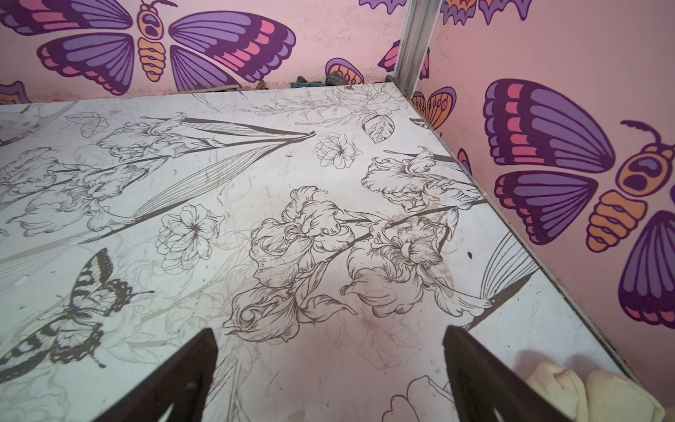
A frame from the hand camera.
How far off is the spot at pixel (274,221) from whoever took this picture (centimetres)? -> Roughly 22.2 cm.
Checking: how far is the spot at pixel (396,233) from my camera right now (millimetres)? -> Roughly 220 mm.
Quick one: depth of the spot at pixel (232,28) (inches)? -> Roughly 13.6 in.
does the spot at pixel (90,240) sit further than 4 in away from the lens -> Yes.
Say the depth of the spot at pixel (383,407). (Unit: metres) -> Roughly 0.143 m.
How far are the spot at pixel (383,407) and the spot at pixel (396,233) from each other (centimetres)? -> Roughly 12.2 cm.
